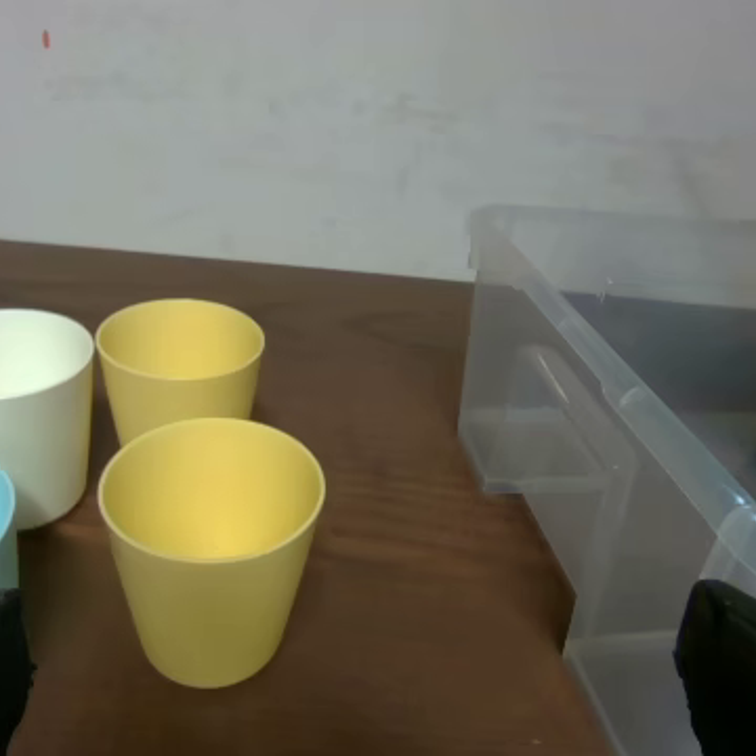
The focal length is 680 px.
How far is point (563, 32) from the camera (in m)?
0.509
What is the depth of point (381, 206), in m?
0.578
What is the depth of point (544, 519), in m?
0.345
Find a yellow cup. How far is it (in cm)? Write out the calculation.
Location: (213, 486)
Endpoints: (190, 421), (262, 667)
Size in the image = sqrt((262 - 190)^2 + (667 - 421)^2) = 256 px
True size: about 9.9 cm
Depth = focal length * true size / size in the image = 680 * 9.9 / 256 = 26.3 cm
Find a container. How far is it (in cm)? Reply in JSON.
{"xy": [637, 311], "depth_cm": 40.8}
